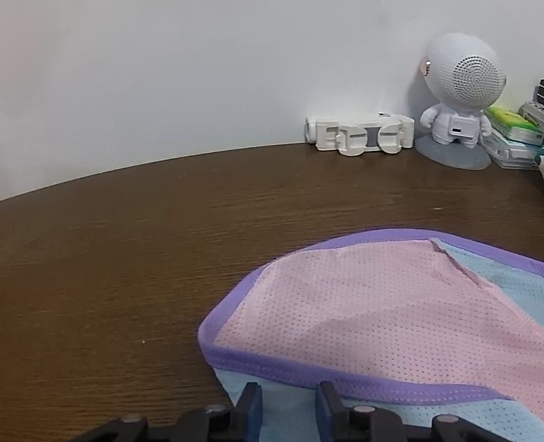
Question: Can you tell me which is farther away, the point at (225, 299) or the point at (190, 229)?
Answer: the point at (190, 229)

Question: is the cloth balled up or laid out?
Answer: It's laid out mostly flat, with part of it folded over.

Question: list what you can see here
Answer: A cloth, a table, a white figure with a round head, a white plastic part, some stacked items at the right edge, a wall and the gripper's fingers.

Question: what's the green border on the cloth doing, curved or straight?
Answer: The border is purple, not green, and it's curved.

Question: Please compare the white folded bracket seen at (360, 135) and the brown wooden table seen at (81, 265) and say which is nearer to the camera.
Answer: the brown wooden table

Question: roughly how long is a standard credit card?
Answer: About 8.6 cm long.

